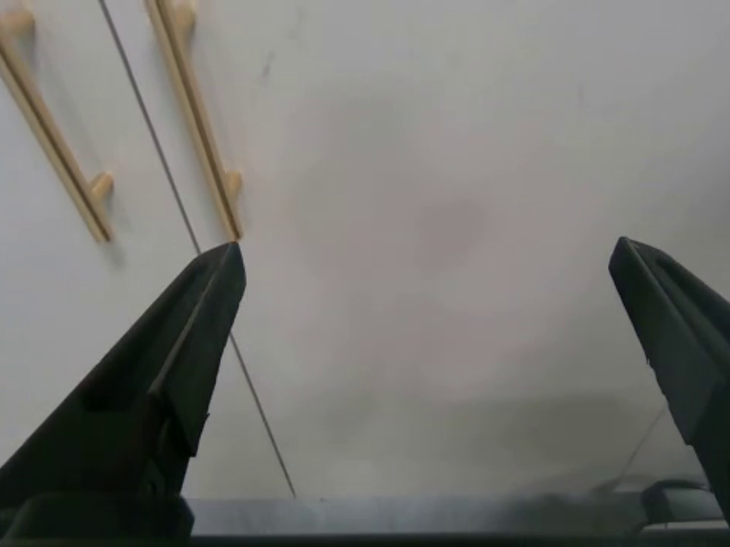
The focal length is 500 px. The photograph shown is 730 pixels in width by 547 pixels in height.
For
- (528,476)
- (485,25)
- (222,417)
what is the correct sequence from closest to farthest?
1. (485,25)
2. (222,417)
3. (528,476)

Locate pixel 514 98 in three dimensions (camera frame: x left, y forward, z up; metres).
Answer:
(-0.079, 0.256, 0.093)

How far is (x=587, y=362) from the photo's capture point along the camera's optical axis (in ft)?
1.369

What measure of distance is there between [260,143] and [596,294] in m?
0.260

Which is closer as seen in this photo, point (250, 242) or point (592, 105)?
point (592, 105)

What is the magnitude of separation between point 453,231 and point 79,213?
8.99 inches

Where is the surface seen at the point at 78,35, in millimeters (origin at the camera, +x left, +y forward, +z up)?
(135, 241, 113)

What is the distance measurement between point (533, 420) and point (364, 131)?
35.7 centimetres

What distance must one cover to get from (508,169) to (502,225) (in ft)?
0.140

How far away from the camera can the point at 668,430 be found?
0.504m

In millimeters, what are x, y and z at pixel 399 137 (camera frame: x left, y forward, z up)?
(-20, 273, 75)

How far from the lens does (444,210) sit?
0.308 meters

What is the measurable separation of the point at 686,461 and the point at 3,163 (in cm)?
71.0

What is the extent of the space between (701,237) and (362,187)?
0.233m

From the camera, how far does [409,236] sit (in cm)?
32.3

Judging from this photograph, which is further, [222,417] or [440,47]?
[222,417]

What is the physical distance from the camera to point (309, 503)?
0.639 metres

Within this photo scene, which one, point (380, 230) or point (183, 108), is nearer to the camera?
point (183, 108)

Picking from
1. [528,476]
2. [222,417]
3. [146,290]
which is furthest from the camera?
[528,476]

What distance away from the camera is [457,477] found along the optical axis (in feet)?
1.918

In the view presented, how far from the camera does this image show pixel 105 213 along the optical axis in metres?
0.313

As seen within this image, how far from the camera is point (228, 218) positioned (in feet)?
0.983

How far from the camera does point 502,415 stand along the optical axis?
48.1 centimetres
